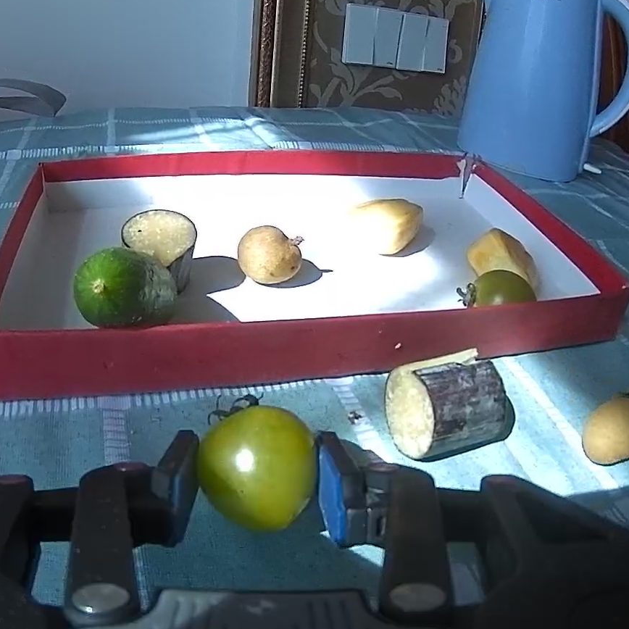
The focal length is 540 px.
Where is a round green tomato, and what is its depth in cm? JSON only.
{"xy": [256, 468], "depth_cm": 13.1}
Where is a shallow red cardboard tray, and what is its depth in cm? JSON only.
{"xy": [306, 351], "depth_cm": 20.5}
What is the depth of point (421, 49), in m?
0.72
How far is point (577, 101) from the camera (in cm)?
47.7
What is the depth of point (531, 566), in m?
0.06
